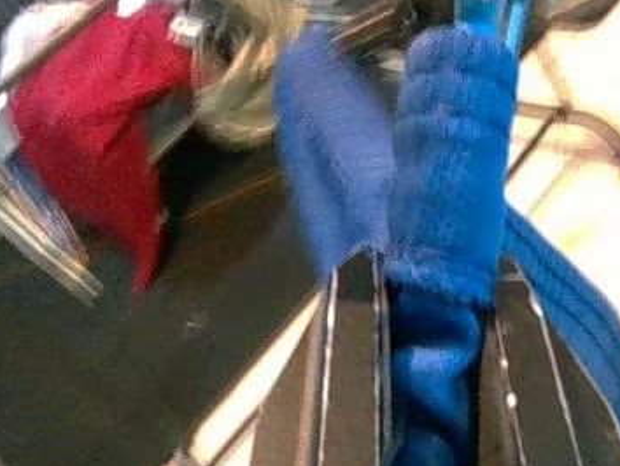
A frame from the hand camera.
- line length the surface at column 438, row 111 to the surface at column 498, row 116: 8 millimeters
- range the surface at column 391, row 312 to the surface at column 456, row 463: 19 millimeters
- the surface at column 463, row 216 depth from viewpoint: 87 millimeters
- range to the surface at column 338, row 398: 73 millimeters
- the surface at column 391, row 312 distance from lens: 88 millimeters
- camera depth of the surface at column 438, row 111: 89 millimeters
